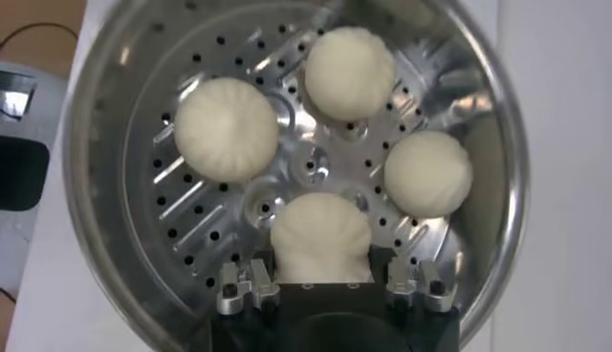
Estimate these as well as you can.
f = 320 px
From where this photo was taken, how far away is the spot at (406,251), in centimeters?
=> 26.3 cm
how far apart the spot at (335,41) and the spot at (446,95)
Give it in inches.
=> 4.5 in
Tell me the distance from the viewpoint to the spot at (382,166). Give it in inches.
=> 10.3 in
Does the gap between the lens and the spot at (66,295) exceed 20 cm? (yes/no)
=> yes
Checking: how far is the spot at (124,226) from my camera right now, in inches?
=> 8.1 in
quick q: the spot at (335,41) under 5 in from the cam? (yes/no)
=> no
